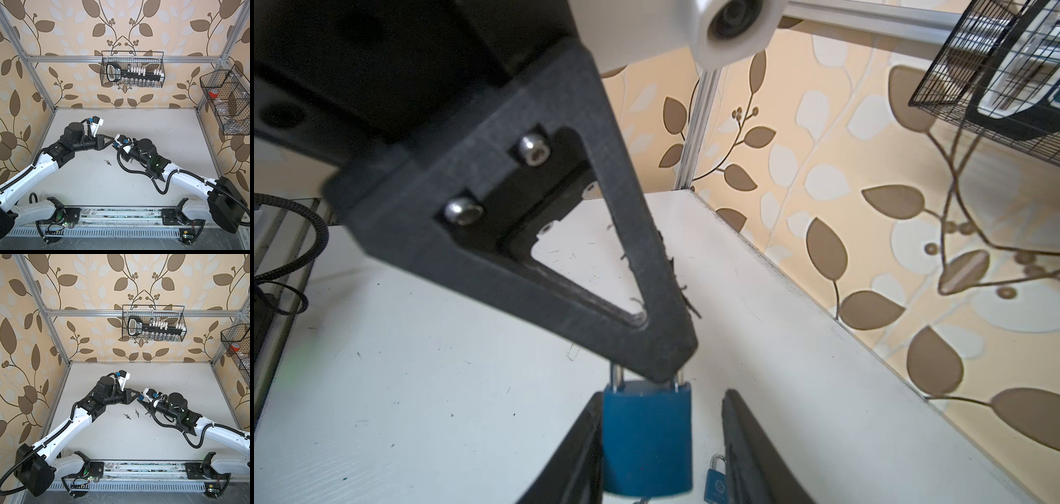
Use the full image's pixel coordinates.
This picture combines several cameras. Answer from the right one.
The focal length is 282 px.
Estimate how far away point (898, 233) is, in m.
0.451
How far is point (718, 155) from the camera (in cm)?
74.1
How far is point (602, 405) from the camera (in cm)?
7.7
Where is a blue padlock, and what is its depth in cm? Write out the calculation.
Pixel: (647, 440)
Edges: (601, 432), (691, 432)
Span in the image = 691 − 601 = 90 px
Actual span ≈ 2.4 cm
Depth = focal length × actual span ÷ span in the image = 282 × 2.4 ÷ 90 = 7.5 cm
